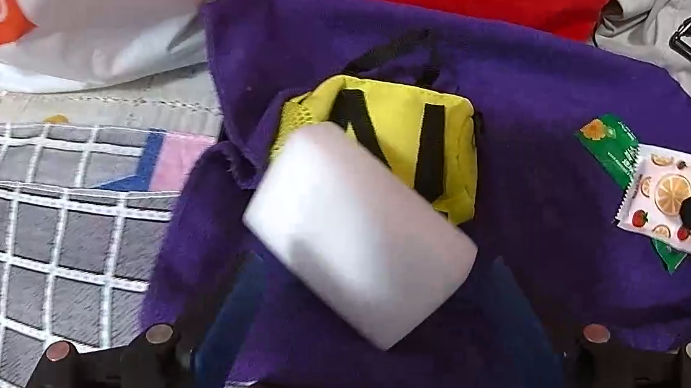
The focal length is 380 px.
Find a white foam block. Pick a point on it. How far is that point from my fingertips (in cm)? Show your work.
Where the fingertips would meet: at (376, 257), depth: about 13.1 cm
White foam block: at (360, 237), depth: about 13.6 cm
Ahead = object depth - fingertip depth = 13.6 - 13.1 = 0.5 cm
Right of the fingertips: about -0.6 cm
Down from the fingertips: about -0.6 cm
Straight-line distance = sqrt(ahead^2 + right^2 + down^2) = sqrt(0.5^2 + (-0.6)^2 + (-0.6)^2) = 1.0 cm
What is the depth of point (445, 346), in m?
0.144
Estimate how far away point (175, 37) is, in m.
0.185
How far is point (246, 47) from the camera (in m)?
0.191
